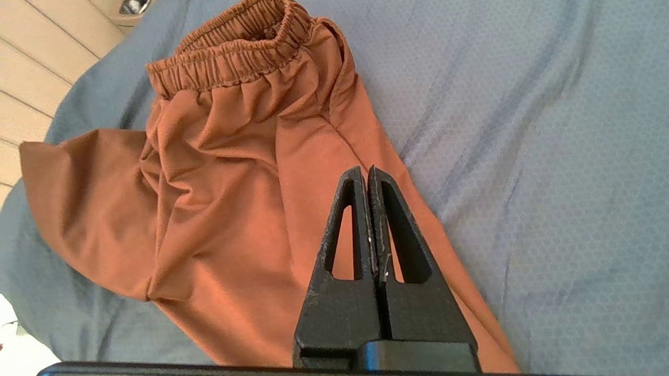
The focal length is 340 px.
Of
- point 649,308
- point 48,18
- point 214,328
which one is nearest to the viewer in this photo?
point 649,308

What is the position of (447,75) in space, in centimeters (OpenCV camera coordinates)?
(12.1, -12.2, 35.9)

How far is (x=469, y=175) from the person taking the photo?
1.039 ft

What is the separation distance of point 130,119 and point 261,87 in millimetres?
224

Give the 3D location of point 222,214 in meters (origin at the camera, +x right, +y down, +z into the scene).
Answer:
(-0.115, 0.027, 0.344)

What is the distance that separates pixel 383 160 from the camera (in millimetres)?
330

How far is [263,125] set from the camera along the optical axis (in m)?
0.38

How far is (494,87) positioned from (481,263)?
17.8cm

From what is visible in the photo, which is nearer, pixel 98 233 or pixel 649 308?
pixel 649 308

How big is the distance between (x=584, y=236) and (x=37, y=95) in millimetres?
1295

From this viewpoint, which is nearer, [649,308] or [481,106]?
[649,308]

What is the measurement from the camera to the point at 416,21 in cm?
39.0

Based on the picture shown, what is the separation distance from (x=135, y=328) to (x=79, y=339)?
3.34 inches

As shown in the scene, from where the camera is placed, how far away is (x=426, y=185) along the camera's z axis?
326 millimetres

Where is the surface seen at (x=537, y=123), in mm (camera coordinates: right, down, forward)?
(191, -62, 315)

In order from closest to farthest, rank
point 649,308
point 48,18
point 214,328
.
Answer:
point 649,308
point 214,328
point 48,18

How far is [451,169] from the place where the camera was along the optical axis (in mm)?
324

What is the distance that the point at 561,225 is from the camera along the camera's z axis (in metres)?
0.28

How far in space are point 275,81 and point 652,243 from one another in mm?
355

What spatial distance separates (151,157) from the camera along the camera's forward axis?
0.38 meters

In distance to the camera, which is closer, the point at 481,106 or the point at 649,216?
the point at 649,216

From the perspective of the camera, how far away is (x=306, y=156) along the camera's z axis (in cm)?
34.2

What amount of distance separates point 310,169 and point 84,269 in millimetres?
256
